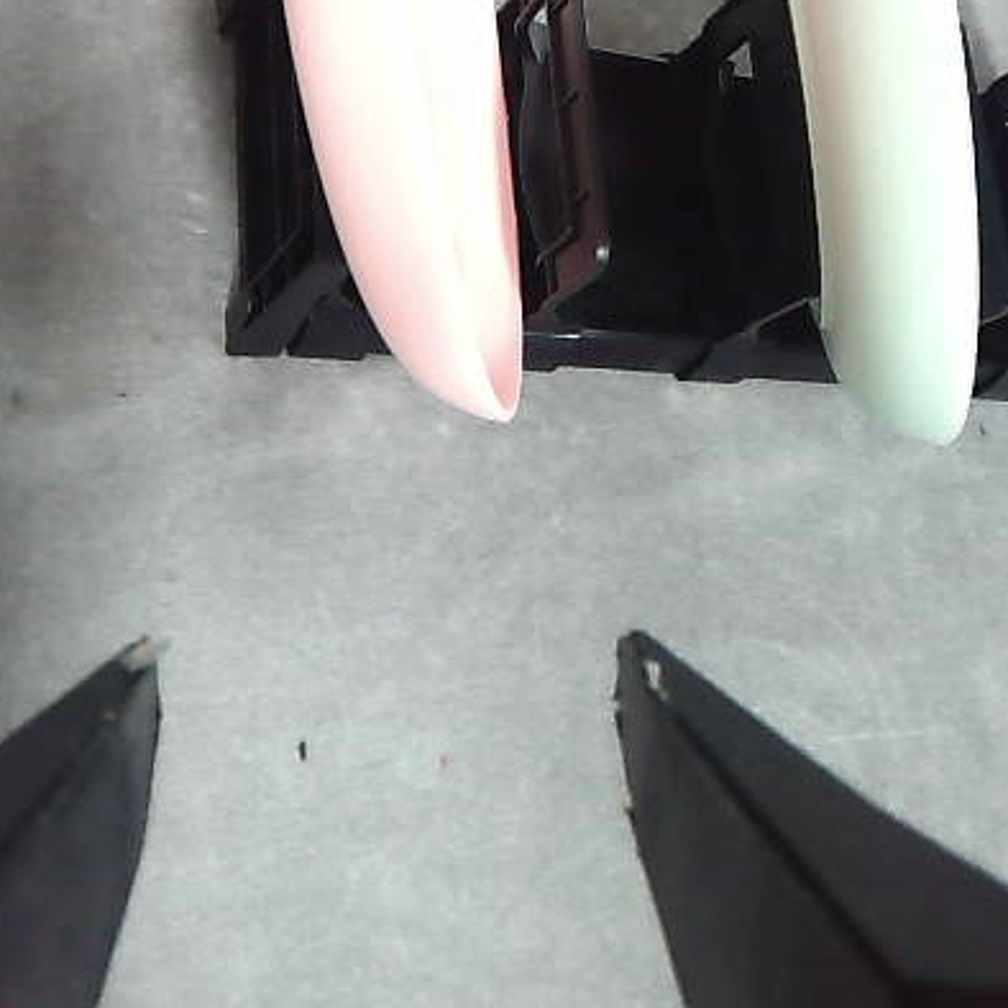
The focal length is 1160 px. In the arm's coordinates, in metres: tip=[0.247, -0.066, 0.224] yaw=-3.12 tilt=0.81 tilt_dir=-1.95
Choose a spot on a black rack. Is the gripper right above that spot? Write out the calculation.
Black rack: at (669, 246)
Where the gripper would land: (102, 783)
Offset right in the image: about 0.181 m
Offset up in the image: about 0.182 m
Image right, in the arm's axes = (cos(yaw), sin(yaw)) = (cos(-3.12), sin(-3.12)) = (-1.000, -0.022)
Image up, in the arm's axes = (-sin(yaw), cos(yaw)) = (0.022, -1.000)
Move = offset right * image right + offset up * image up = 0.181 * (-1.000, -0.022) + 0.182 * (0.022, -1.000) = (-0.177, -0.186) m
Goal = tip + move = (0.247, -0.066) + (-0.177, -0.186) = (0.070, -0.252) m
Length of the move = sqrt((-0.177)^2 + (-0.186)^2) = 0.257 m
Lined up (within 0.02 m)? 0.257 >= 0.02, so no
